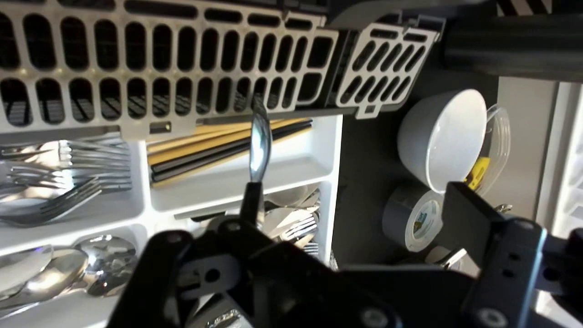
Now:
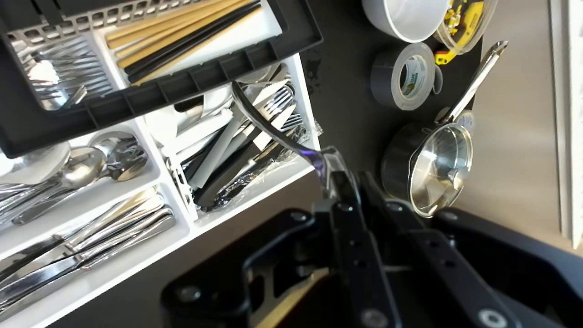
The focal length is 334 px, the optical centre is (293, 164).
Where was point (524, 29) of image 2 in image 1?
[516, 190]
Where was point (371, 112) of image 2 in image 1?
[376, 242]
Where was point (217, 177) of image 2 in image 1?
[212, 304]
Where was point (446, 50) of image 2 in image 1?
hidden
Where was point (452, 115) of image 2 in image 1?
[448, 263]
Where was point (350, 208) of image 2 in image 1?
on the gripper
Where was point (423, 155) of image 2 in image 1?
hidden
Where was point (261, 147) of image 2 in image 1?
hidden
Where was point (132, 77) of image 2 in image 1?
[157, 175]
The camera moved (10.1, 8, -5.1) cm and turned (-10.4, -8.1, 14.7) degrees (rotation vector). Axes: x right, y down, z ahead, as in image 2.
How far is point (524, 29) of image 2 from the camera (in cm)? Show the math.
Match in image 1: (516, 190)
Lens distortion: small
With the camera's turn undone = (516, 190) rotated by (10.4, 8.1, -14.7) degrees = (588, 57)
Parallax in x = 588 - 524 = 64 px
Pixels from centre = 588 - 293 = 295 px
Depth = (focal length * move right - pixels from centre * move ahead) / parallax = (334 * 10.1 - 295 * (-5.1)) / 64 = (3373.4 - (-1504.5)) / 64 = 4877.9 / 64 = 76.2 cm
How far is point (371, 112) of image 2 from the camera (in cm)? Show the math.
Match in image 1: (376, 242)
Lens distortion: small
With the camera's turn undone = (376, 242) rotated by (10.4, 8.1, -14.7) degrees = (436, 153)
Parallax in x = 436 - 371 = 65 px
Pixels from centre = 436 - 293 = 143 px
Depth = (focal length * move right - pixels from centre * move ahead) / parallax = (334 * 10.1 - 143 * (-5.1)) / 65 = (3373.4 - (-729.3)) / 65 = 4102.7 / 65 = 63.1 cm
